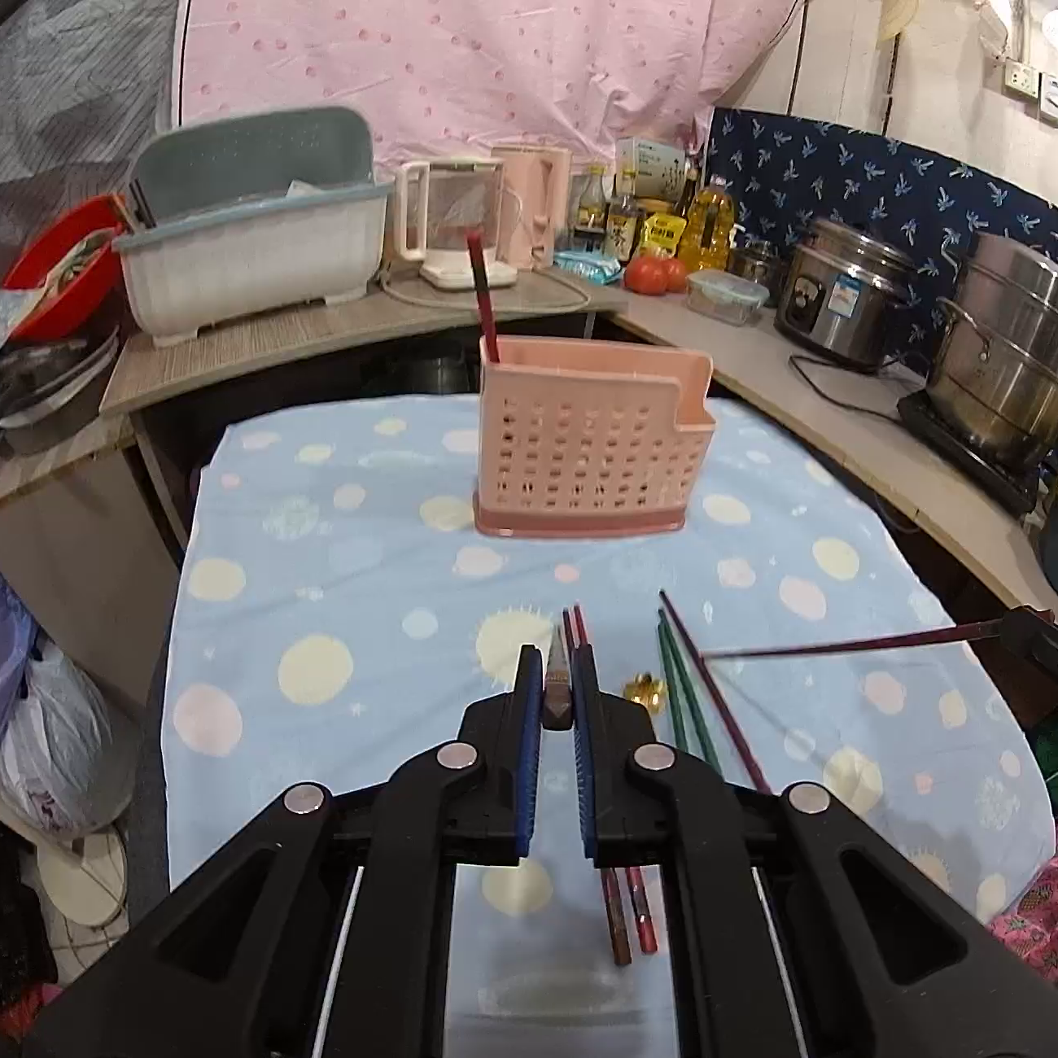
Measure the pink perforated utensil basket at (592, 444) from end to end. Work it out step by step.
Actual size ≈ 16.2 cm
Endpoints: (590, 537), (600, 341)
Apparent size = sqrt((600 - 590)^2 + (537 - 341)^2) = 196 px
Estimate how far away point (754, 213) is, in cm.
108.5
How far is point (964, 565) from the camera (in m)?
0.44
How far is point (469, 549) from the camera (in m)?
0.39
